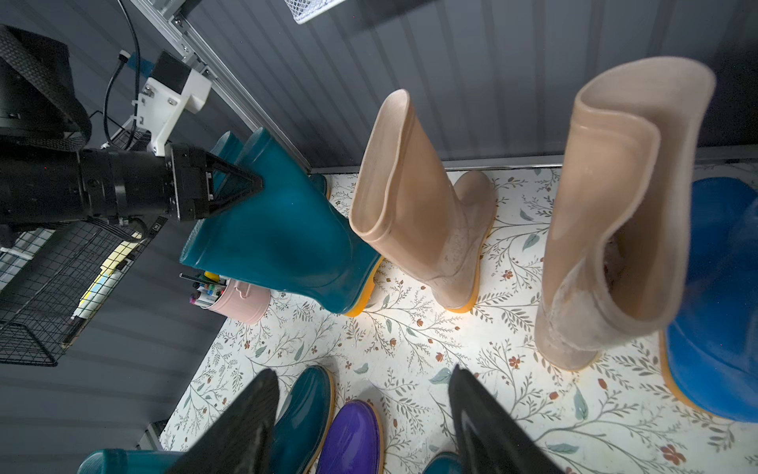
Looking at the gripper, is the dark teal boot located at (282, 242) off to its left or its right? Left.
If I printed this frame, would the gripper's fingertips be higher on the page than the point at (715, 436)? Yes.
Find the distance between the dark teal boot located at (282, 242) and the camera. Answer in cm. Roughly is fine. ~36 cm.
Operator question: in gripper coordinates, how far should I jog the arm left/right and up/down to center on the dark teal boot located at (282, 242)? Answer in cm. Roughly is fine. Left by 12 cm and down by 8 cm.
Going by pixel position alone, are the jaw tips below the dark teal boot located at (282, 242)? Yes.
